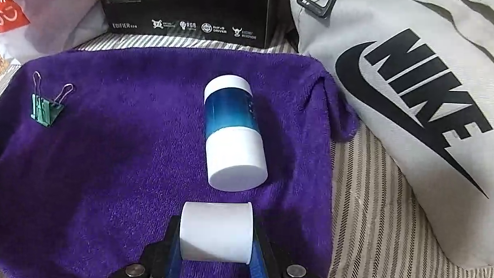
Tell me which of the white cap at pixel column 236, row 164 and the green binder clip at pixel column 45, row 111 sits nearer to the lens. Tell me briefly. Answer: Looks like the white cap.
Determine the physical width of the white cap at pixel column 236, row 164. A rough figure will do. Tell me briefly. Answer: Around 33 millimetres across.
